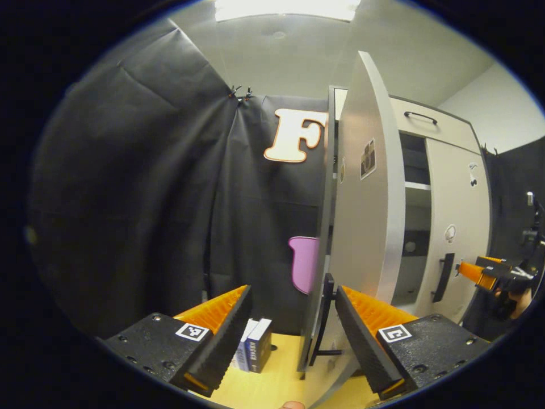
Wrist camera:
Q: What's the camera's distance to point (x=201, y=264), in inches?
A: Approx. 21.7 inches
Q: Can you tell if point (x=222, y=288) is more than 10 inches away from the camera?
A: Yes
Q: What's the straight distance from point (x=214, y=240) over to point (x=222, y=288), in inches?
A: Approx. 8.5 inches
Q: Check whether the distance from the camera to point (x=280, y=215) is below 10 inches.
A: No
